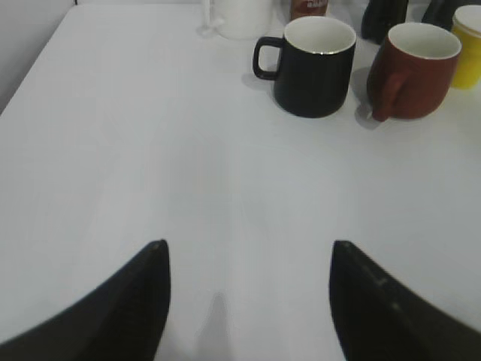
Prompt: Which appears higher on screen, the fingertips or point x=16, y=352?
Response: In the picture, the fingertips appear higher than point x=16, y=352.

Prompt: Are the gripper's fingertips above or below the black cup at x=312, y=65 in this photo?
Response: The gripper's fingertips appear below the black cup at x=312, y=65 in the photo.

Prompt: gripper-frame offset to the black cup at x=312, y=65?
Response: It's 0.073 meters right, 0.032 meters up and 0.312 meters forward.

